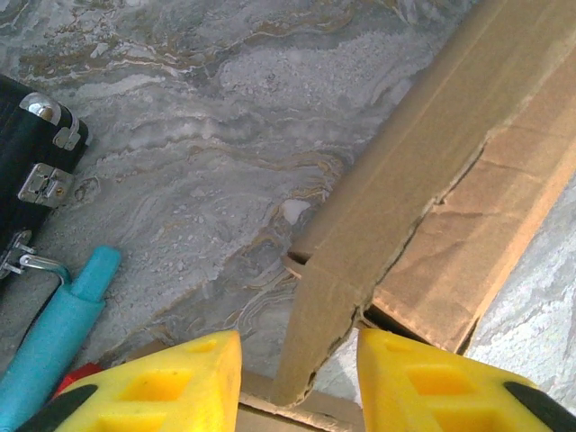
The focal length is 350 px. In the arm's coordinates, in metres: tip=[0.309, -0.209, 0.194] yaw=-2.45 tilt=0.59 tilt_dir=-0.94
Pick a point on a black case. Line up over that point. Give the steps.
Black case: at (45, 139)
Going straight down, the gripper lands at: (297, 349)
Error right in the picture ≈ -0.154 m
Error up in the picture ≈ 0.103 m
Picture right, in the arm's axes = (cos(yaw), sin(yaw)) = (cos(-2.45), sin(-2.45)) = (-0.770, -0.638)
Picture up, in the arm's axes = (-sin(yaw), cos(yaw)) = (0.638, -0.770)
Move = error right × picture right + error up × picture up = -0.154 × (-0.770, -0.638) + 0.103 × (0.638, -0.770) = (0.184, 0.019) m
Target = tip + move = (0.309, -0.209) + (0.184, 0.019) = (0.493, -0.190) m
Length of the move = √(0.184² + 0.019²) = 0.185 m
Lined up before the move (within 0.02 m)? 0.185 ≥ 0.02, so no
